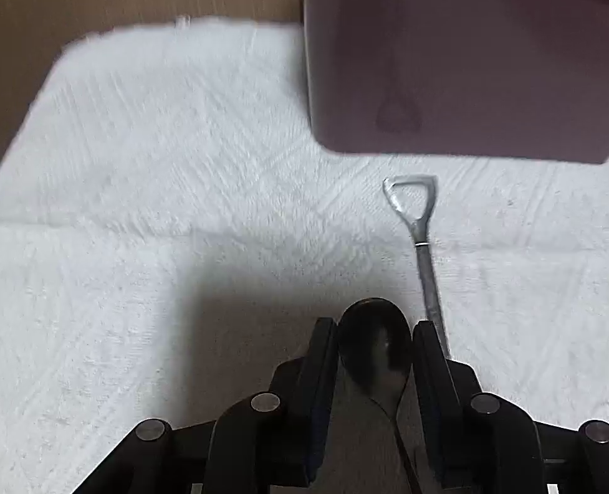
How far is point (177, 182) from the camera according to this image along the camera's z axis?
0.562 feet

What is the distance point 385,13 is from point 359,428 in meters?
0.143

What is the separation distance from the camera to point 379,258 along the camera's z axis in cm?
15.0

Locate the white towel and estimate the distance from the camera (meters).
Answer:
[154, 244], 0.157 meters

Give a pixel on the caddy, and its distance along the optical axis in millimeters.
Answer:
[465,57], 124 millimeters

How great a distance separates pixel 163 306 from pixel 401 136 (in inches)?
4.99

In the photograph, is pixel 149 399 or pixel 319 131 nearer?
pixel 149 399

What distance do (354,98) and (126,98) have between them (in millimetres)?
145

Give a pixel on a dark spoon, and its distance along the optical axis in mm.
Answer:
[378,353], 112 mm

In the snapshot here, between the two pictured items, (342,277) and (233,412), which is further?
(342,277)

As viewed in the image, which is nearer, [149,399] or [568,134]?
[149,399]

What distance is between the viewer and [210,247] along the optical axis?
15.5 cm

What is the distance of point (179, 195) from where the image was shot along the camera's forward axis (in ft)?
0.551

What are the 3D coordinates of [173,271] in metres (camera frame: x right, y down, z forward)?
(-0.054, 0.010, 0.151)

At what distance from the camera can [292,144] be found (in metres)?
0.179

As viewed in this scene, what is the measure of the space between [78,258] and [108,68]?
5.72 inches

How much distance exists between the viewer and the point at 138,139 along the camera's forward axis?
186 millimetres

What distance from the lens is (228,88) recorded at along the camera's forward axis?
20.0cm

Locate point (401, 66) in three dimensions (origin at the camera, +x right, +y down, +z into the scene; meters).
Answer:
(0.035, -0.069, 0.132)

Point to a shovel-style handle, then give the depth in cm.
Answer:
[425, 256], 14.9 cm

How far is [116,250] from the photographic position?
0.157m
